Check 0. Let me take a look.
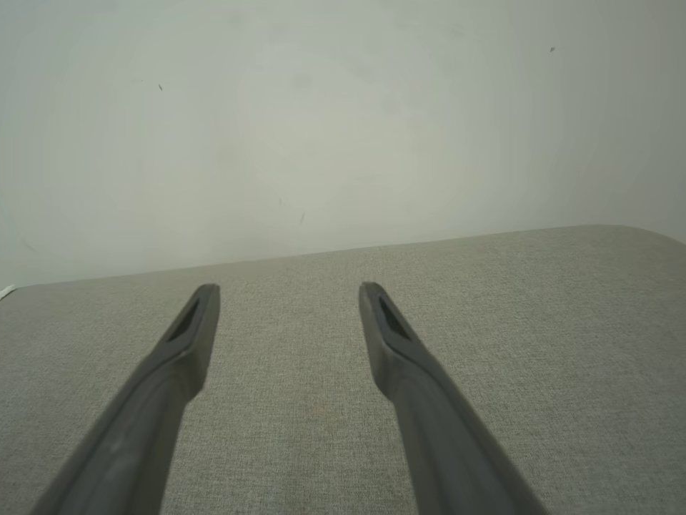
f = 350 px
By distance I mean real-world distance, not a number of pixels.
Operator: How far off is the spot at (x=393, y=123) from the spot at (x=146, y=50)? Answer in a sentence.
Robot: A straight line from the spot at (x=146, y=50) to the spot at (x=393, y=123) would be 37.5 cm long.
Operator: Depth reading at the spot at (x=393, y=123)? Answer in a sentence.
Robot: The spot at (x=393, y=123) is at a depth of 52.5 cm.
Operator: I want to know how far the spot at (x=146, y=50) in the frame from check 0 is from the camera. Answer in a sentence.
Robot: Measured from the camera, the spot at (x=146, y=50) in the frame from check 0 is 47.6 cm away.
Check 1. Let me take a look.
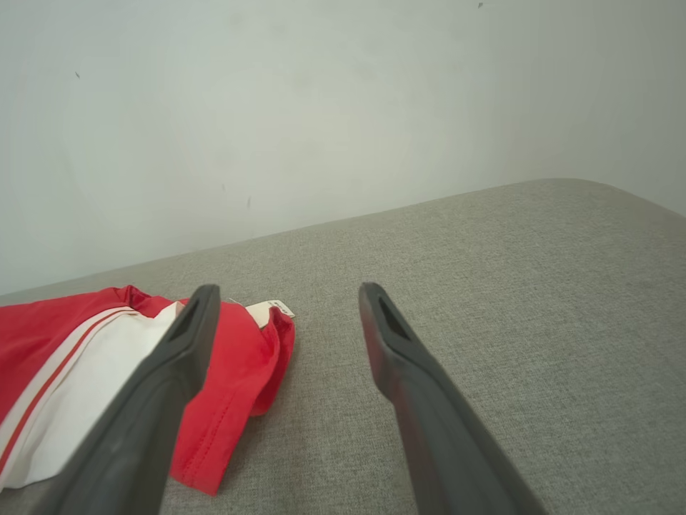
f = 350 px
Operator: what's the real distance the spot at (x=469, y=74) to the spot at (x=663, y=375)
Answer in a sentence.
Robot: The spot at (x=469, y=74) and the spot at (x=663, y=375) are 43.8 cm apart.
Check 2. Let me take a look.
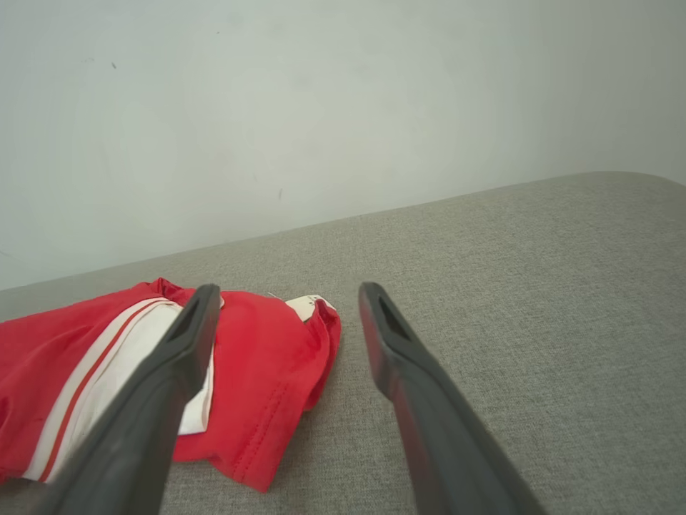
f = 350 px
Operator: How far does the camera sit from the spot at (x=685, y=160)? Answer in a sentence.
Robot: From where the picture was taken, the spot at (x=685, y=160) is about 55.0 cm away.
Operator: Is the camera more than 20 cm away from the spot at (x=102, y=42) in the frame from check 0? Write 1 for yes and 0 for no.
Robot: 1
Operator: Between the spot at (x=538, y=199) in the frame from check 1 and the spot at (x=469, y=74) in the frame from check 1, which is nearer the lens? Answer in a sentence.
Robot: Comparing the spot at (x=469, y=74) in the frame from check 1 and the spot at (x=538, y=199) in the frame from check 1, the smaller distance from the camera belongs to the spot at (x=538, y=199) in the frame from check 1.
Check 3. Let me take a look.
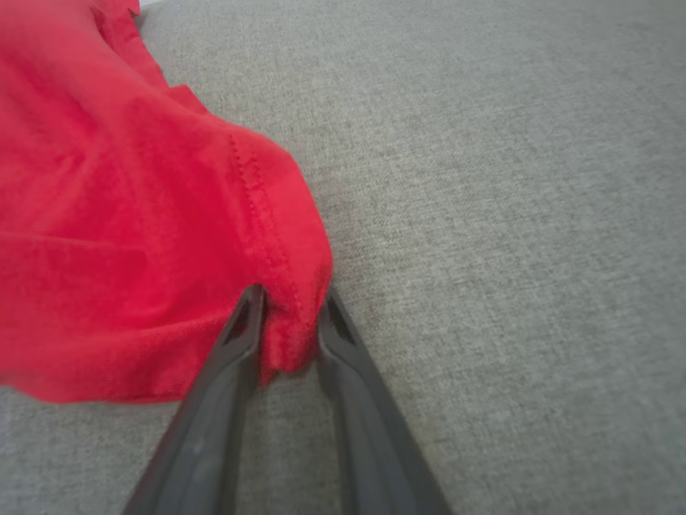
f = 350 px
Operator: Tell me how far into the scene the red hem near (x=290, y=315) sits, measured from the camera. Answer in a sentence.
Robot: The depth of the red hem near (x=290, y=315) is 9.0 cm.
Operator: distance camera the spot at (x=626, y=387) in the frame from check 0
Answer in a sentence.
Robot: Looking through the camera, the spot at (x=626, y=387) in the frame from check 0 is about 22.9 cm away.
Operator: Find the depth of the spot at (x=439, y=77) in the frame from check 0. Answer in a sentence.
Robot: The camera's distance to the spot at (x=439, y=77) in the frame from check 0 comes out to 49.7 cm.
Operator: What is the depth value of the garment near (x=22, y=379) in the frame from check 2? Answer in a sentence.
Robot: The depth of the garment near (x=22, y=379) in the frame from check 2 is 18.8 cm.
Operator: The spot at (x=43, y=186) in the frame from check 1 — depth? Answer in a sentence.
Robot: The range from the camera to the spot at (x=43, y=186) in the frame from check 1 is 50.2 cm.
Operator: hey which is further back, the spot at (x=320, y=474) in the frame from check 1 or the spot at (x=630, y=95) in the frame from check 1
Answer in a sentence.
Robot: Looking at the spot at (x=320, y=474) in the frame from check 1 and the spot at (x=630, y=95) in the frame from check 1, the one further back is the spot at (x=630, y=95) in the frame from check 1.
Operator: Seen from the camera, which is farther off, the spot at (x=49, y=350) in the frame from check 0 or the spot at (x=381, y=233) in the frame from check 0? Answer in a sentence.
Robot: Between the spot at (x=49, y=350) in the frame from check 0 and the spot at (x=381, y=233) in the frame from check 0, the one lying at greater depth is the spot at (x=381, y=233) in the frame from check 0.
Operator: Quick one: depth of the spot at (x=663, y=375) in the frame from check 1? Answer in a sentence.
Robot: Looking through the camera, the spot at (x=663, y=375) in the frame from check 1 is about 19.4 cm away.
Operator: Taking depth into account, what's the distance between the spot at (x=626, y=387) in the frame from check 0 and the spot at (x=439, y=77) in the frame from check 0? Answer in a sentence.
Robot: As the crow flies, the spot at (x=626, y=387) in the frame from check 0 to the spot at (x=439, y=77) in the frame from check 0 is 42.4 cm.
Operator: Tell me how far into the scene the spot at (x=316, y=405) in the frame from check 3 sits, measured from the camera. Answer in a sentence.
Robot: Relative to the camera, the spot at (x=316, y=405) in the frame from check 3 sits at a depth of 8.5 cm.
